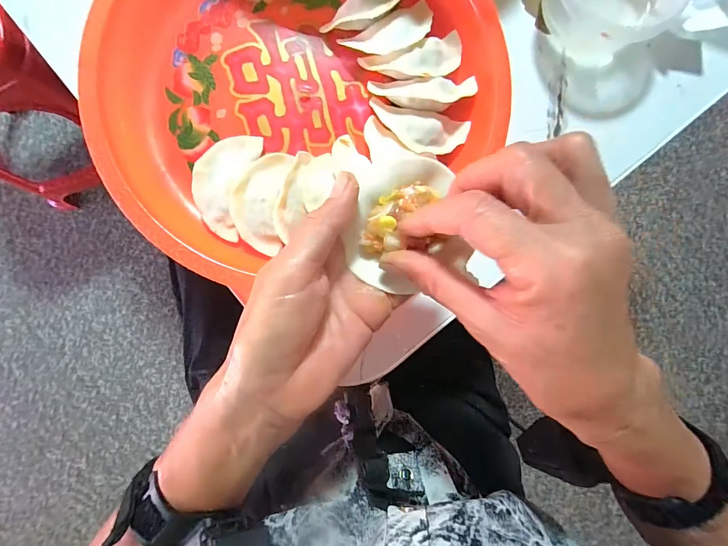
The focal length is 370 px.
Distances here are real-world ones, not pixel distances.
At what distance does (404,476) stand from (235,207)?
0.815 ft

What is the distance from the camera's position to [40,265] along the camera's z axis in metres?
0.912

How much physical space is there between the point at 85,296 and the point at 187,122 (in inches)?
34.05

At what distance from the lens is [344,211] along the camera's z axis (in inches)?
7.31

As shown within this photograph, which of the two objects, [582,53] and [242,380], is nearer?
[242,380]

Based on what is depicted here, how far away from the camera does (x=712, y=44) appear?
31.1 cm

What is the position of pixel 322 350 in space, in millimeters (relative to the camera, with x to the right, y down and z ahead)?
(-21, 40, 191)

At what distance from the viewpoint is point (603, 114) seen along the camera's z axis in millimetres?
307

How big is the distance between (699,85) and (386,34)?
0.265 m

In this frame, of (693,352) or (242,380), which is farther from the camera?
(693,352)

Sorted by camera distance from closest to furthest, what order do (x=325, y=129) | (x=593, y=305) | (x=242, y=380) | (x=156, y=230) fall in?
(x=593, y=305) → (x=242, y=380) → (x=156, y=230) → (x=325, y=129)

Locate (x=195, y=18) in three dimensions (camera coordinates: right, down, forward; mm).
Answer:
(-129, -194, 282)

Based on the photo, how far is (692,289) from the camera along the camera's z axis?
960 millimetres

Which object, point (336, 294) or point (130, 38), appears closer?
point (336, 294)

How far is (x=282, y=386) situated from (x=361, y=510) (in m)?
0.140

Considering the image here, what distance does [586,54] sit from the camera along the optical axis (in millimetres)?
303

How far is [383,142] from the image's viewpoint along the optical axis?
0.280 metres

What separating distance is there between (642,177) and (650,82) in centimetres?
83.9

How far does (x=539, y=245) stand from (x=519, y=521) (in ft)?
0.594

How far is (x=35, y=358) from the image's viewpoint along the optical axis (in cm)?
90.0

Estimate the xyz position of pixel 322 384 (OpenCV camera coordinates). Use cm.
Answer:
(-2.1, 5.8, 19.1)

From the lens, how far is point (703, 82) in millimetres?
308

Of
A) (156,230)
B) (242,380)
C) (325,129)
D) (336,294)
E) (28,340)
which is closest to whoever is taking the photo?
(242,380)
